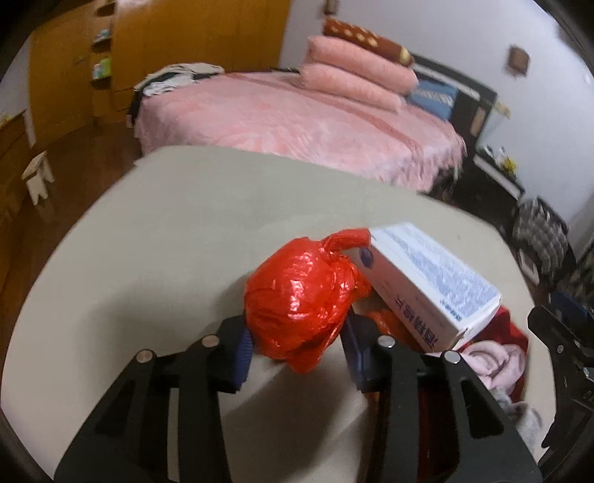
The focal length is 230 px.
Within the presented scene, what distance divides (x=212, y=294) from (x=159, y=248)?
63 millimetres

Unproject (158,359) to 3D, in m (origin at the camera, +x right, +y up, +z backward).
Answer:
(-0.052, -0.043, -0.066)

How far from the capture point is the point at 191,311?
12.9 centimetres

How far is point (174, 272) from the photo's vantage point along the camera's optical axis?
0.477 ft

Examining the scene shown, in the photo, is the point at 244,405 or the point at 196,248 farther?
the point at 196,248

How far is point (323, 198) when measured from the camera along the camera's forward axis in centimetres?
23.4

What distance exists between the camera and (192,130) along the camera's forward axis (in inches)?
18.58

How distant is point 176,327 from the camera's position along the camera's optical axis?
119 mm

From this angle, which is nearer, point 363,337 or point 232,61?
point 363,337

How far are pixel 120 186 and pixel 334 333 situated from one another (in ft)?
0.88

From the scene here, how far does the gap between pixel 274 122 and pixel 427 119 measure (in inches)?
55.50

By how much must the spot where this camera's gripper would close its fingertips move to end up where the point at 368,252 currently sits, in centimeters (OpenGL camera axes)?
(4.7, 2.9, -1.9)

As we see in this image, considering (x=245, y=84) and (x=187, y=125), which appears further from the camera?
(x=245, y=84)

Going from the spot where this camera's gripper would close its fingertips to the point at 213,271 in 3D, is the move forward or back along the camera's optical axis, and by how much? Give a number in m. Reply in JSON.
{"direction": "forward", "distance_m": 0.022}

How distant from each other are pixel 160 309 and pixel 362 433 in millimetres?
145

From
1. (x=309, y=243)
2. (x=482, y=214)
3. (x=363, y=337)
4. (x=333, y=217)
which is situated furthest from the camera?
(x=482, y=214)

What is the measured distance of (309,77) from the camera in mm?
981

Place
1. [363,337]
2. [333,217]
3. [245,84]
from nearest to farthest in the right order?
[363,337] → [333,217] → [245,84]

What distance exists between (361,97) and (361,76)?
0.433 feet

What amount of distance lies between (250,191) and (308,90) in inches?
44.26

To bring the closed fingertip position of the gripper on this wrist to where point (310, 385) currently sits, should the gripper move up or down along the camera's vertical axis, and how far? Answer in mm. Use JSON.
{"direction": "down", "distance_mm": 45}

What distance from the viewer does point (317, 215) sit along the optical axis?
215 mm

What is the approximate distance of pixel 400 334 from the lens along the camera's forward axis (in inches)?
4.68

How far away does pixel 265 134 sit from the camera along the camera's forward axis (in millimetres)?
448

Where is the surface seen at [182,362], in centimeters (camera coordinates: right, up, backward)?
(-4.0, -4.0, -6.3)

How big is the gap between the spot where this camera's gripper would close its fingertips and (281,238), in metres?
0.07

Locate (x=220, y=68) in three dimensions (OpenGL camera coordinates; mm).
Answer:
(-588, 1318, -1255)
